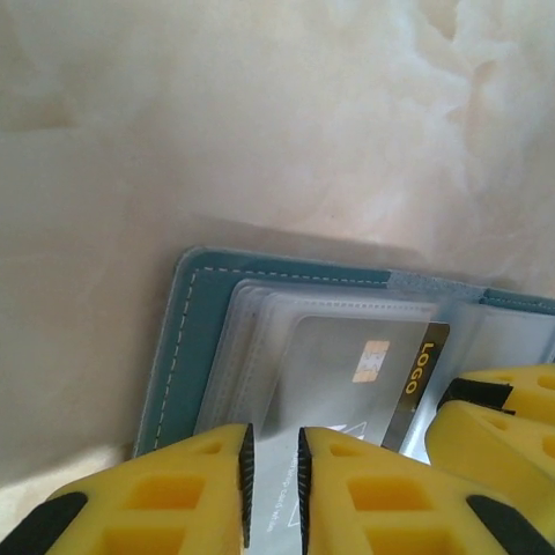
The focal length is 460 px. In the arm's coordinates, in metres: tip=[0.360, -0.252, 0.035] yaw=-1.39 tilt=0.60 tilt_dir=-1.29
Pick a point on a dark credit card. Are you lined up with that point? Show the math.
Dark credit card: pixel (356, 368)
Going straight down, the gripper lands at: (262, 432)
Gap right in the picture: about 0.026 m
Gap up in the picture: about 0.007 m
Picture right, in the arm's axes = (cos(yaw), sin(yaw)) = (cos(-1.39), sin(-1.39)) = (0.180, -0.984)
Picture up, in the arm's axes = (-sin(yaw), cos(yaw)) = (0.984, 0.180)
Move = gap right * picture right + gap up * picture up = 0.026 * (0.180, -0.984) + 0.007 * (0.984, 0.180) = (0.012, -0.024) m
Target = tip + move = (0.360, -0.252) + (0.012, -0.024) = (0.372, -0.276) m
Distance to move = sqrt(0.012^2 + (-0.024)^2) = 0.027 m
Lined up (within 0.02 m)? 0.027 >= 0.02, so no
